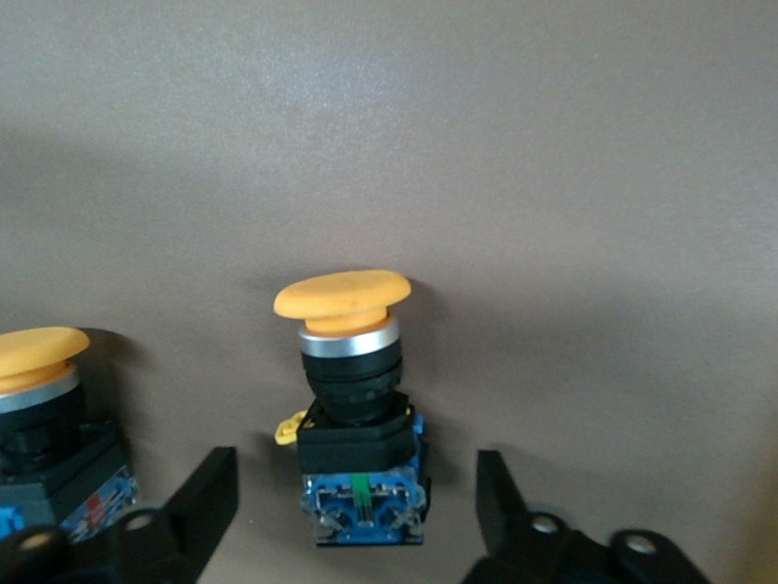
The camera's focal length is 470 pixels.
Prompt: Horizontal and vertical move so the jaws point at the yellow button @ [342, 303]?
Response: The offset is 3 millimeters to the left and 61 millimeters up.

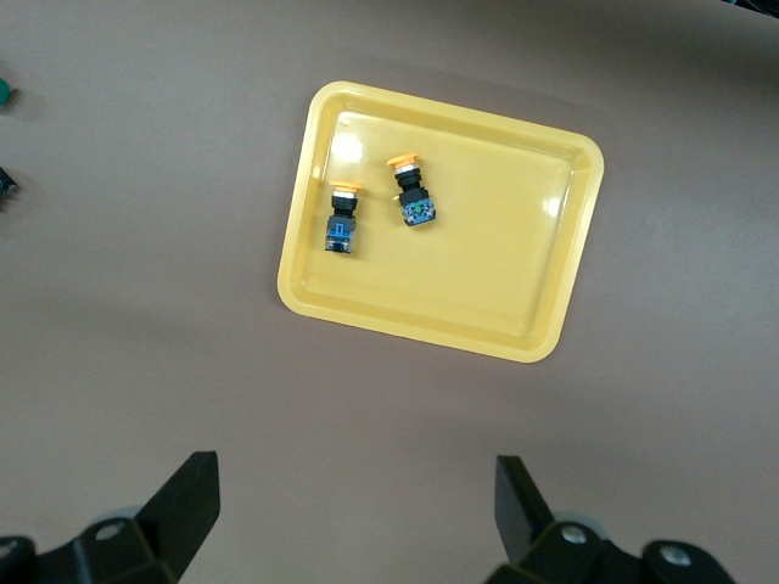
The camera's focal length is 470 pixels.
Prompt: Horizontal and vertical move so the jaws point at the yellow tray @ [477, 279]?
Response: The offset is 117 millimeters to the right and 30 millimeters up.

